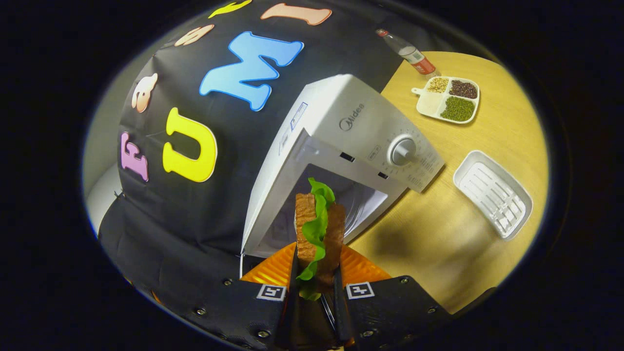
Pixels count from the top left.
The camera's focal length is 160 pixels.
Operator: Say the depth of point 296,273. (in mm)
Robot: 84
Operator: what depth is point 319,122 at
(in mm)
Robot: 132
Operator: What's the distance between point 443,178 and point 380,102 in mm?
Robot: 208
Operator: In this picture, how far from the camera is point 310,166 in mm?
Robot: 193
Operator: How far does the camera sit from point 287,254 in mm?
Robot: 110
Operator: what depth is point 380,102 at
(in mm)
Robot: 127
